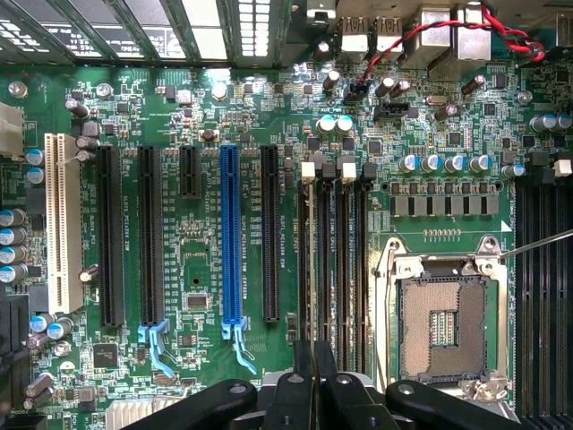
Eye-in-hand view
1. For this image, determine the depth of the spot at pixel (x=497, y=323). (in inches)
7.9 in
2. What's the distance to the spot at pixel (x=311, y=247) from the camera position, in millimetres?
188 mm
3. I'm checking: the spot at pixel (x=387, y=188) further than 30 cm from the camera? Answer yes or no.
no
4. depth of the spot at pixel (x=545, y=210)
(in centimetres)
20.0 cm
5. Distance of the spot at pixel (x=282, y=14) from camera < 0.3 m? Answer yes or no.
yes
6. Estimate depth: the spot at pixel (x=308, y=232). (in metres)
0.190 m
